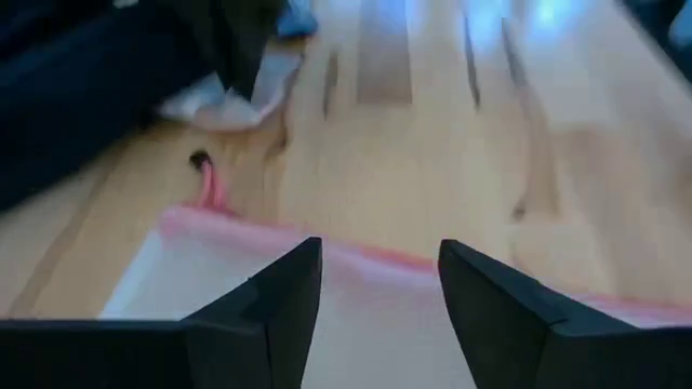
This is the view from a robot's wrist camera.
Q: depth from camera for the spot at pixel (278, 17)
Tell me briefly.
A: Looks like 25.0 cm.
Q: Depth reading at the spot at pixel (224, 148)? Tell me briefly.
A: The spot at pixel (224, 148) sits about 27.5 cm away.
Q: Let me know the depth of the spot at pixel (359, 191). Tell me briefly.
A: The camera is 23.5 cm from the spot at pixel (359, 191).
